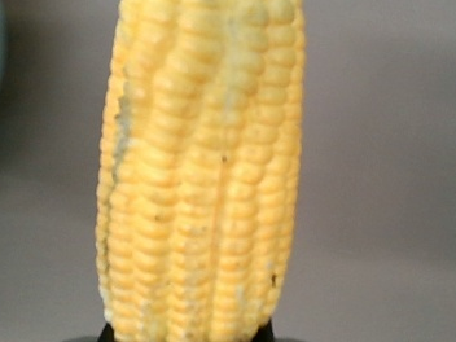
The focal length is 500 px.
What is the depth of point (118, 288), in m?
0.114
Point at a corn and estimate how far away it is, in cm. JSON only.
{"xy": [202, 114], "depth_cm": 10.1}
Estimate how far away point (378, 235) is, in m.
0.392
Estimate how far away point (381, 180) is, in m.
0.380
